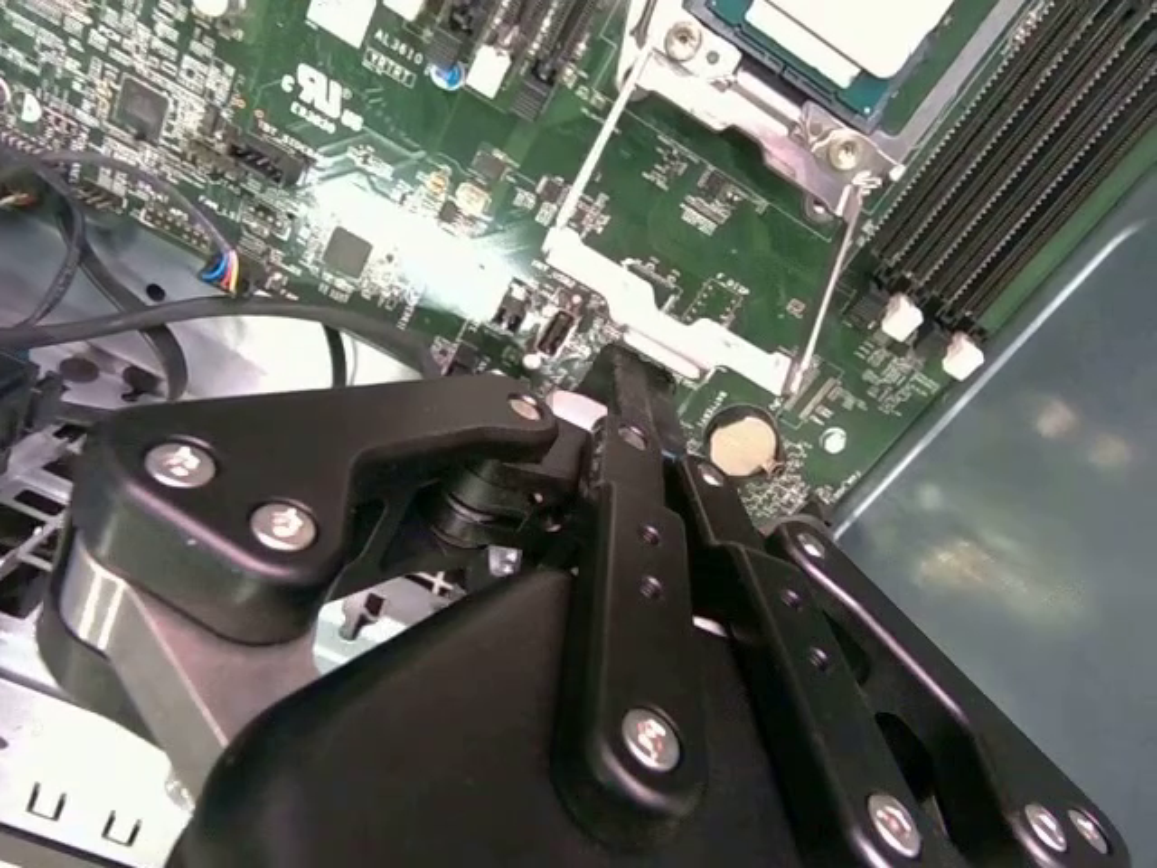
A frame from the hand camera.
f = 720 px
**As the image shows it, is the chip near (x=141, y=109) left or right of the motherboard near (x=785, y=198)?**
left

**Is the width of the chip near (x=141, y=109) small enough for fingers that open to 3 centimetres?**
yes

